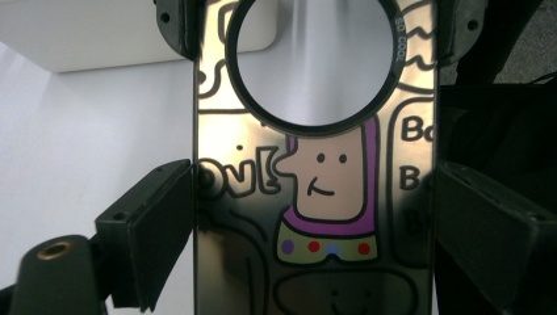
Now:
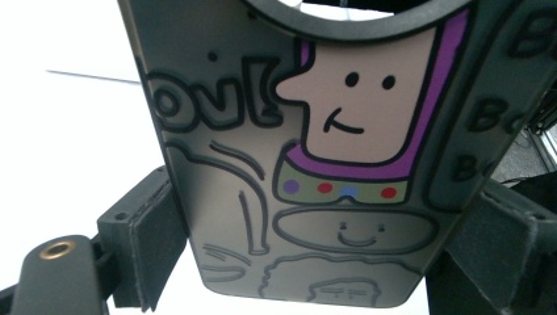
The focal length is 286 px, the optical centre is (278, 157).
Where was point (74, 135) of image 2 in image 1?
[99, 131]
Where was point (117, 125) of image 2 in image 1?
[130, 113]
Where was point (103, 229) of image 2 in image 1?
on the gripper
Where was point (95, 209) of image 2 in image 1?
hidden
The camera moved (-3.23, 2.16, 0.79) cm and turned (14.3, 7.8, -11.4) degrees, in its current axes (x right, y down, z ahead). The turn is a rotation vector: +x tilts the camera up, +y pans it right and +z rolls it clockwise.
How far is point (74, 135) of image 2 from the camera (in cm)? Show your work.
Match in image 1: (99, 131)
Lens distortion: small
Corrected for the turn = (99, 131) rotated by (-14.3, -7.8, 11.4) degrees = (44, 161)
Shift in x = 44 − 74 = -30 px
Pixels from centre = 44 − 278 = -234 px
Depth = (focal length × move right − pixels from centre × move ahead) / shift = (286 × (-3.23) − (-234) × 0.79) / (-30) = (-923.78 − (-184.86)) / (-30) = -738.92 / (-30) = 24.6 cm
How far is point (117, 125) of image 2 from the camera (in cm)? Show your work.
Match in image 1: (130, 113)
Lens distortion: small
Corrected for the turn = (130, 113) rotated by (-14.3, -7.8, 11.4) degrees = (86, 150)
Shift in x = 86 − 117 = -31 px
Pixels from centre = 86 − 278 = -192 px
Depth = (focal length × move right − pixels from centre × move ahead) / shift = (286 × (-3.23) − (-192) × 0.79) / (-31) = (-923.78 − (-151.68)) / (-31) = -772.1 / (-31) = 24.9 cm
